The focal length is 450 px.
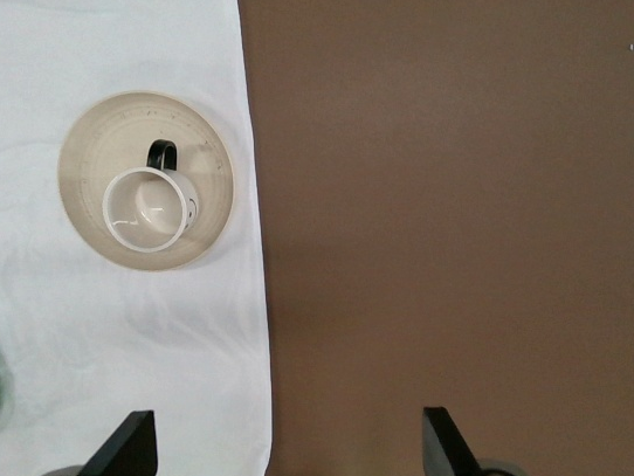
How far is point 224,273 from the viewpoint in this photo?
612 millimetres

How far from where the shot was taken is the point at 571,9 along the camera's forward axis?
1.802 feet

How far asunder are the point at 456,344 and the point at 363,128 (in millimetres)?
321

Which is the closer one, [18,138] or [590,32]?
[590,32]

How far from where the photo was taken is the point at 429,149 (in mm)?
582

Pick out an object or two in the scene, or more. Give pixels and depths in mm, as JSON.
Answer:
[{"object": "mug", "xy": [150, 208], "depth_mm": 596}, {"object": "plate", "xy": [96, 158], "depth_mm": 587}]

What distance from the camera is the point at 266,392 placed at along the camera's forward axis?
640 millimetres

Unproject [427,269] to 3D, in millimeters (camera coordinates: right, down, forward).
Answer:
(148, 43, 606)

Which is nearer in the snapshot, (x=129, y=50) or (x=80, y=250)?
(x=129, y=50)

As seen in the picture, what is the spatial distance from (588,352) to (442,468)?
24.11 inches

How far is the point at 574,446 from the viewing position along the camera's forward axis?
0.64 meters

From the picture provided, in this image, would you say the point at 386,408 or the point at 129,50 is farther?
the point at 386,408

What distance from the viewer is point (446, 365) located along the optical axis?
62.8 centimetres

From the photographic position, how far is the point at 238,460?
25.88 inches

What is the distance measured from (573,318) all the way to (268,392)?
1.432 ft

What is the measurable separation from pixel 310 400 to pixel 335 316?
132 millimetres

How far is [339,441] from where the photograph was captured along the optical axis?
0.65 metres

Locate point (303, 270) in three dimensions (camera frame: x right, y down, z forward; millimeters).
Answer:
(-18, 45, 612)
